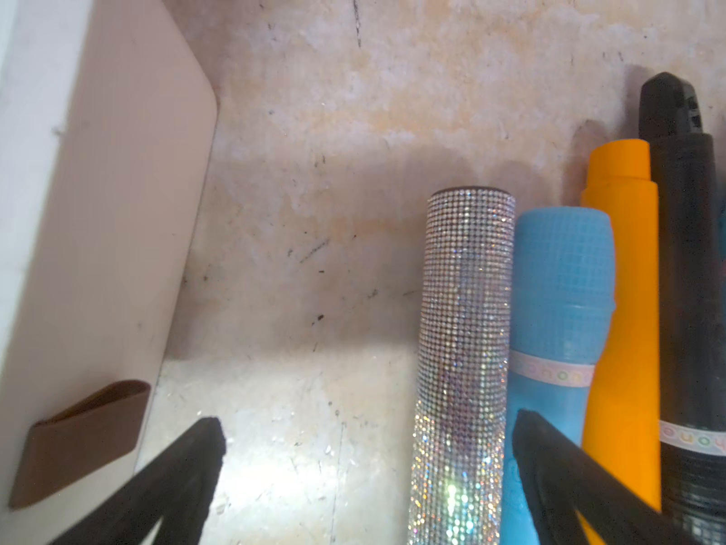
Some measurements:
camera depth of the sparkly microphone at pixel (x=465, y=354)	5.0 in
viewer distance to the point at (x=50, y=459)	3.2 in
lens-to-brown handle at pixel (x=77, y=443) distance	3.4 in
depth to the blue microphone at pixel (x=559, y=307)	5.0 in
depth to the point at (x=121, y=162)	3.5 in
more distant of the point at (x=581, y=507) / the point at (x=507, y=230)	the point at (x=507, y=230)
